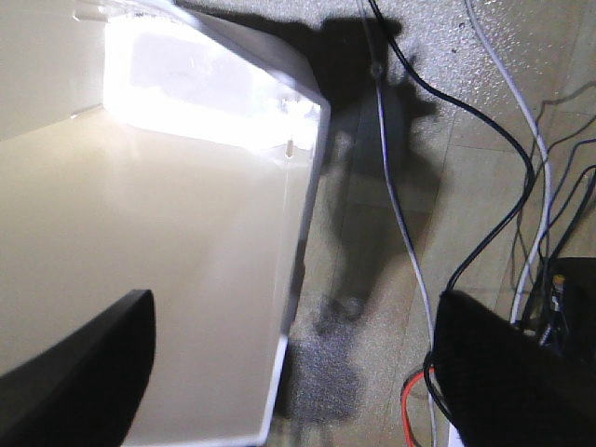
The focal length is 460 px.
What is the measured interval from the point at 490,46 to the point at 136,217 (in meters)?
0.469

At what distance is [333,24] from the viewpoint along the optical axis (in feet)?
1.923

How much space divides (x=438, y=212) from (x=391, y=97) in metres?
0.177

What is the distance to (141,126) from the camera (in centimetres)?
66.0

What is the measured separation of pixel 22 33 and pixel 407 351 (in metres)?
0.656

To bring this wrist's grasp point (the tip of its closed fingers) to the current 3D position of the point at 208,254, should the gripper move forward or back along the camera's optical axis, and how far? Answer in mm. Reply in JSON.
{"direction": "forward", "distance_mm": 245}

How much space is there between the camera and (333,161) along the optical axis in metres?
0.642

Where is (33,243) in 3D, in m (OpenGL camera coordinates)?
(-0.183, -0.025, -0.324)

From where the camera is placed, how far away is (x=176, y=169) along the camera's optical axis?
53.3 cm

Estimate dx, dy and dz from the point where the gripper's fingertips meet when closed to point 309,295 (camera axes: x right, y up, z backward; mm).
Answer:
(21, -116, -645)

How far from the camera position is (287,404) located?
0.841 m

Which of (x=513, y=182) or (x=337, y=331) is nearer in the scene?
(x=513, y=182)

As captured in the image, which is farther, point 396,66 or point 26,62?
point 396,66

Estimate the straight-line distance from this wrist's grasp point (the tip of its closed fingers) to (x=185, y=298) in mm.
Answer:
229

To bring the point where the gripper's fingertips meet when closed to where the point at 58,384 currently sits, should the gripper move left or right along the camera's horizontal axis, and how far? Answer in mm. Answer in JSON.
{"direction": "left", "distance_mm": 39}

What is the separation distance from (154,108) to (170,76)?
0.051m

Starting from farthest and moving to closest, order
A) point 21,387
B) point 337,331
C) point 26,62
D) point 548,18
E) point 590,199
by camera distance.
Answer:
point 337,331 → point 590,199 → point 548,18 → point 26,62 → point 21,387

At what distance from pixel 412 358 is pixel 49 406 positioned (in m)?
0.739

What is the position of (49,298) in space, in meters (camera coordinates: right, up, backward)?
(-0.151, -0.056, -0.284)

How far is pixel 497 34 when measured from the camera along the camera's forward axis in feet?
1.884

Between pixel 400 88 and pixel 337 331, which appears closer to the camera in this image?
pixel 400 88

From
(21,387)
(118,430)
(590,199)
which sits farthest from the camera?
(590,199)

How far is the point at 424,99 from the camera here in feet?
1.995

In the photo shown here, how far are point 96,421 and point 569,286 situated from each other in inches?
26.89

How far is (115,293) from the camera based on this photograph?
0.317 m

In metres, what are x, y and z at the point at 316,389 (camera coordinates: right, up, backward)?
(0.034, -0.327, -0.831)

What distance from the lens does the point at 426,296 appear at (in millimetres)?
704
